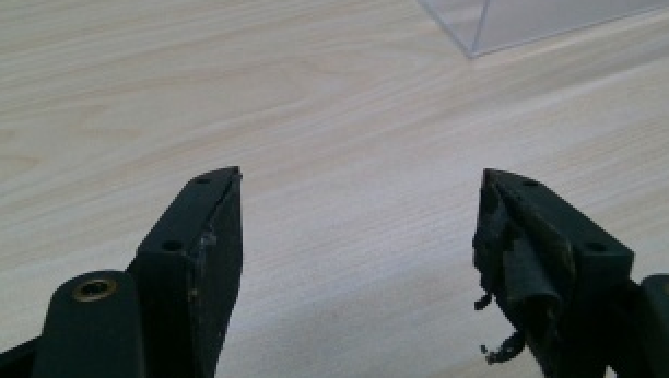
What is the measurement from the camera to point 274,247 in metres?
0.168

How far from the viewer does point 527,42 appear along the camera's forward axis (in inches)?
9.13

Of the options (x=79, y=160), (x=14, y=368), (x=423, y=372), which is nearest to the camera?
(x=14, y=368)

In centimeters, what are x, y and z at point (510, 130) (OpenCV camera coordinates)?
(7.4, -2.5, 20.1)

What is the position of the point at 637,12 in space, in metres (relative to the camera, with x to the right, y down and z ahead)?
(0.154, -0.090, 0.243)

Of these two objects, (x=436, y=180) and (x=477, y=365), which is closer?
(x=477, y=365)

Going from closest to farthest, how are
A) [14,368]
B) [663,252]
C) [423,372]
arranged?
[14,368], [423,372], [663,252]

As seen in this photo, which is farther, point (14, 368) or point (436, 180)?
point (436, 180)

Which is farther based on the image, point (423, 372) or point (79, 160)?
point (79, 160)

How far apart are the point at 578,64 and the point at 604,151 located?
0.055 meters

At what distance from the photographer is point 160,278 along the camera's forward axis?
0.072 meters

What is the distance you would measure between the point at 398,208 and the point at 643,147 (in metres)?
0.106

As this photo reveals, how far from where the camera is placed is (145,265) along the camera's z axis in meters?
0.072

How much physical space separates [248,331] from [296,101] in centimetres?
10.5

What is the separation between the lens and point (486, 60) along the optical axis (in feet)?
0.749

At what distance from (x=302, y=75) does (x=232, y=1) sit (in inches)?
3.02

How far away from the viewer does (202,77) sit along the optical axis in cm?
22.2

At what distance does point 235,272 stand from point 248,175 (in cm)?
9.5

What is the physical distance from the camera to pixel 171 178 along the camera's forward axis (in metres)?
0.187

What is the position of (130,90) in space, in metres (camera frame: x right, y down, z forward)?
(-0.096, -0.046, 0.218)

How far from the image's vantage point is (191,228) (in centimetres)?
7.8

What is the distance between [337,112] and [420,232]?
0.068 meters

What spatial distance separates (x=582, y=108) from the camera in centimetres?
20.9
